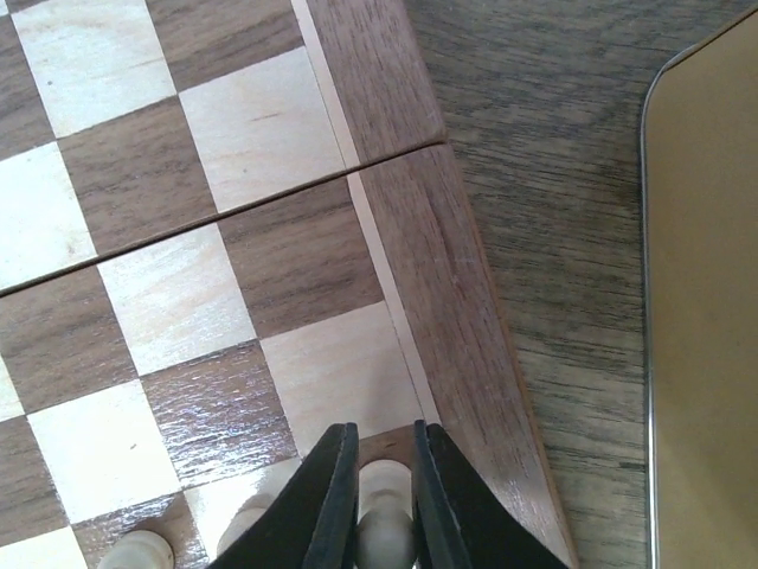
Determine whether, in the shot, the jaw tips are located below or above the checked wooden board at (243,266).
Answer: below
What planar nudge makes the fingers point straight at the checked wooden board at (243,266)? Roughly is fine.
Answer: left by 3 cm, up by 3 cm
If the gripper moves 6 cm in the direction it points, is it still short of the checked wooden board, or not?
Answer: no
